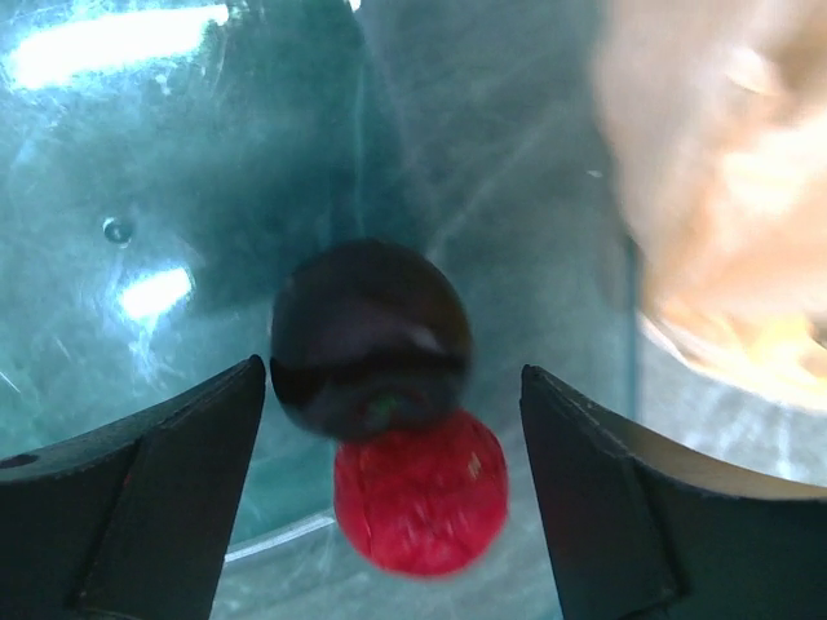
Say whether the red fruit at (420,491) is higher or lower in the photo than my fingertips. lower
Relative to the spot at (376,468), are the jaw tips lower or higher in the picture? higher
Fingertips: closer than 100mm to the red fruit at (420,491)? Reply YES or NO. YES
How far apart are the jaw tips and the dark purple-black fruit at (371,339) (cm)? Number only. 1.9
